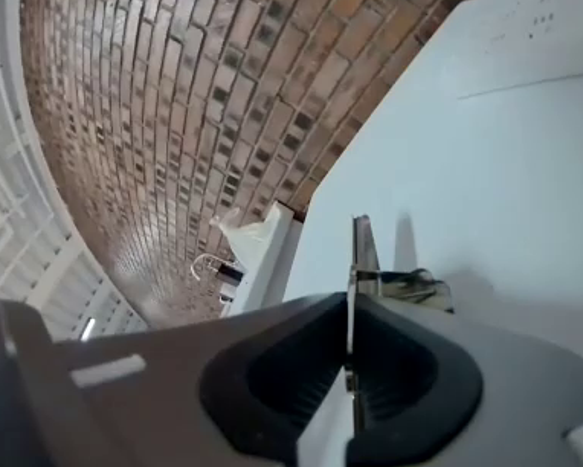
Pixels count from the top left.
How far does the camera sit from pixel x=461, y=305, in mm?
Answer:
108 millimeters
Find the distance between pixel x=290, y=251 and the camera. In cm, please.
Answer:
76.0 centimeters
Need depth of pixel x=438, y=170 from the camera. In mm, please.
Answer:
167 millimeters
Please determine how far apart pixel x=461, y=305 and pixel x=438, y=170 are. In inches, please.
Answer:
4.7 inches
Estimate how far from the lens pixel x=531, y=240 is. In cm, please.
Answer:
7.6 centimeters
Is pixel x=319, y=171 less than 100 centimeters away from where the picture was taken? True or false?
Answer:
true
